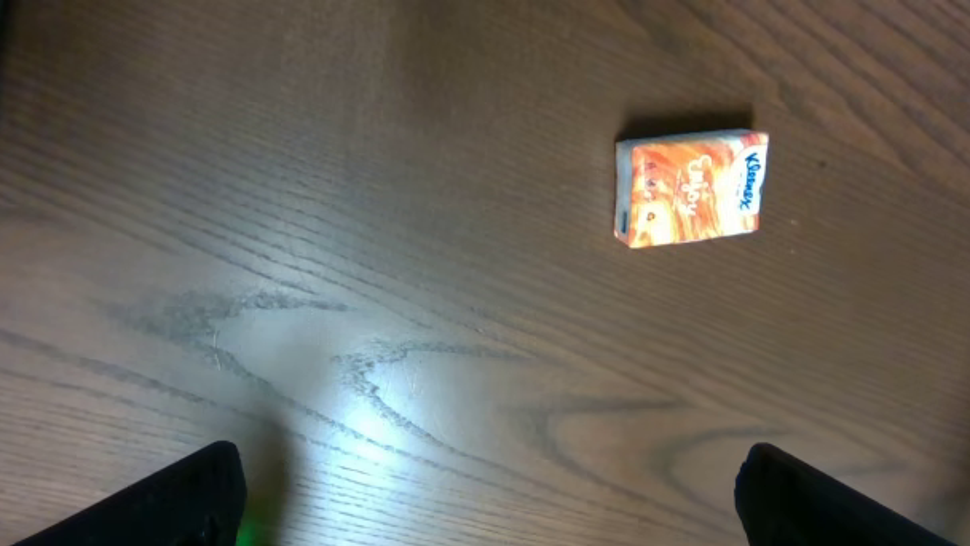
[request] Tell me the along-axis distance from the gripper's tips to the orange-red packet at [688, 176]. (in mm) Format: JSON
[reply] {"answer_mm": 185}
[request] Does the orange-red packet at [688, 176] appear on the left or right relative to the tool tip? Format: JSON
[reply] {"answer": "right"}
